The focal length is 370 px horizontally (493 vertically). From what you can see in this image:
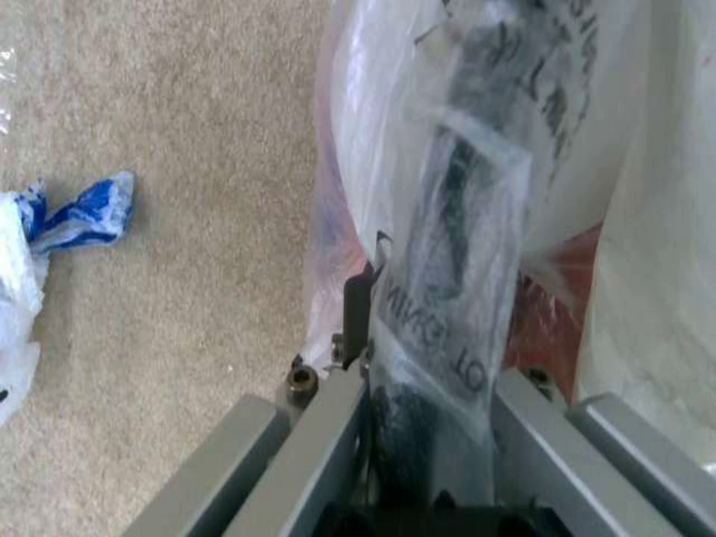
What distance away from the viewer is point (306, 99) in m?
0.304

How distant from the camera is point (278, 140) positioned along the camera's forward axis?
0.305 metres

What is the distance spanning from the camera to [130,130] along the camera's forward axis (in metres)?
0.297

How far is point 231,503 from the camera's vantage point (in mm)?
70

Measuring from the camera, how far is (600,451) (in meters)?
0.080

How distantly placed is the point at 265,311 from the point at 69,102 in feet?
0.661

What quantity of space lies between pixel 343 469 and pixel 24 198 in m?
0.311

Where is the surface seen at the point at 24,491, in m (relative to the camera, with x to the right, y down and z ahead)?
(-0.299, 0.150, 0.326)

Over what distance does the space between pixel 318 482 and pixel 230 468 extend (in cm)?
1.7

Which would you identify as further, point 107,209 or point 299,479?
point 107,209

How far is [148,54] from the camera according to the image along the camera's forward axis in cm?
29.3

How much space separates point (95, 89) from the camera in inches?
11.52

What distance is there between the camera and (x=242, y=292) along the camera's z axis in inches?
12.40

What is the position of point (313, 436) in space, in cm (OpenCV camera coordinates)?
(-0.9, 2.7, 7.9)

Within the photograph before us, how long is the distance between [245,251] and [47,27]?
202mm

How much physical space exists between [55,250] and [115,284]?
53mm

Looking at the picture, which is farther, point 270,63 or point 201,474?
point 270,63

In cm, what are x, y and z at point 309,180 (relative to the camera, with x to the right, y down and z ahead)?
(-4.0, -5.5, 31.0)

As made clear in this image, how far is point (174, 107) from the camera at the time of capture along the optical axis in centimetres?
29.7

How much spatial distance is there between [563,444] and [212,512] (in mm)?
70
